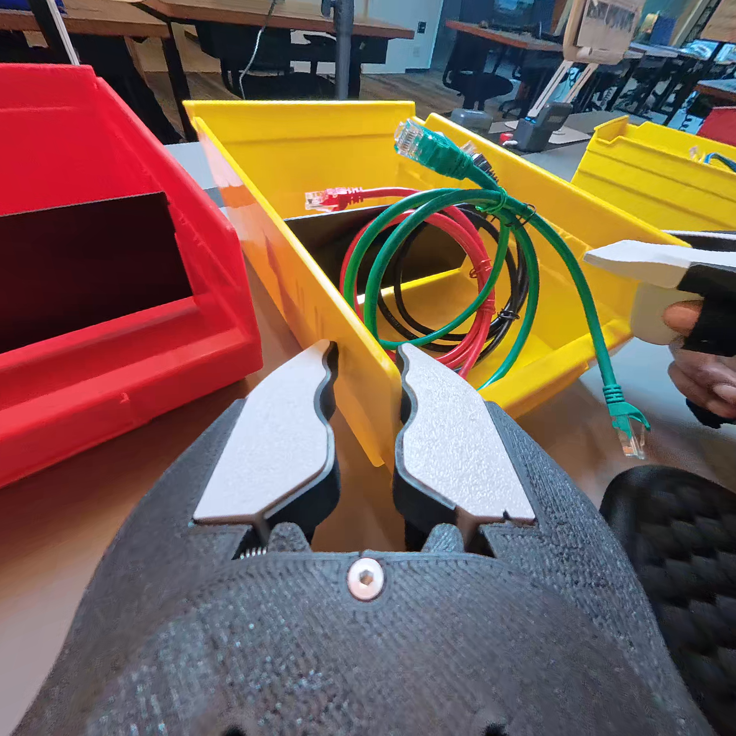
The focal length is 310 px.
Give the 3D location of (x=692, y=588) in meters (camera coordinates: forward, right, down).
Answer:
(0.143, 0.151, 0.103)

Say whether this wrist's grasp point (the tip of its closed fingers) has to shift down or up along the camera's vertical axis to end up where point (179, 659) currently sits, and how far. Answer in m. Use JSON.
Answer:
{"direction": "down", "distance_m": 0.048}

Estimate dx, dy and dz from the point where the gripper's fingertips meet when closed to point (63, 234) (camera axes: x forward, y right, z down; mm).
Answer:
(22, -164, -63)

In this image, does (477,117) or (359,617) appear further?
(477,117)

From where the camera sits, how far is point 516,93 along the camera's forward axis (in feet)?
11.241

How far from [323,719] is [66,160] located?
0.412 m

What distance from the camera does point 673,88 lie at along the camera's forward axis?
13.773 ft

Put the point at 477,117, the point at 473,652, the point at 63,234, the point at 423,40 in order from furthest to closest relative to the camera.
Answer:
the point at 423,40 → the point at 477,117 → the point at 63,234 → the point at 473,652

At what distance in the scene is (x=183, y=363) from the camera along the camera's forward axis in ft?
0.479

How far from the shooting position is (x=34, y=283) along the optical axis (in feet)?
0.572

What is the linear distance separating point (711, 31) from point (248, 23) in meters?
1.969

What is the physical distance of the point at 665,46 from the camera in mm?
4034

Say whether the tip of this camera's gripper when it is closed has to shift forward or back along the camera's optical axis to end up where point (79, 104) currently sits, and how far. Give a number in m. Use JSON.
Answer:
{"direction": "forward", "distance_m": 0.110}

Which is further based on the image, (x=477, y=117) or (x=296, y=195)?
(x=477, y=117)

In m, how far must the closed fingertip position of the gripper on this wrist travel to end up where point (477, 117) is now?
0.688

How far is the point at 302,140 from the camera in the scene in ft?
0.896

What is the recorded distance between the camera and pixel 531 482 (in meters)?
0.070

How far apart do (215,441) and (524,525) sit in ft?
0.243

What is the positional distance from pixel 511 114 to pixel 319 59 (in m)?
3.109

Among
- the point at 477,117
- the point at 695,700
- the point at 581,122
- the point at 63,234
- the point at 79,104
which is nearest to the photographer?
the point at 695,700

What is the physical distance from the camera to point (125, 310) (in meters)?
0.216

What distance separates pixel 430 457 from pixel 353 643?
4.0 centimetres

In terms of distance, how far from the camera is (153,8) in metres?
1.105

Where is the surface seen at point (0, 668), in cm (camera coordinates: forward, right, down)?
(11.6, -13.8, 11.3)

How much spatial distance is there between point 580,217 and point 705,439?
0.601ft

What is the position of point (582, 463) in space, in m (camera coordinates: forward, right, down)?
(0.199, 0.138, 0.061)
